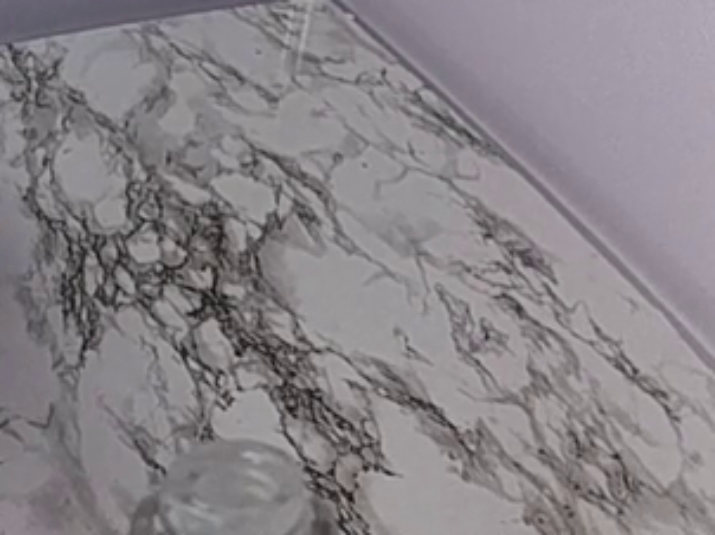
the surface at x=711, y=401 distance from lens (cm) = 56.5
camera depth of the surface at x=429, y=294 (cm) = 57.7
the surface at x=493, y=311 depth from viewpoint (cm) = 58.1
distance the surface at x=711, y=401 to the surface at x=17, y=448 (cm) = 47.1
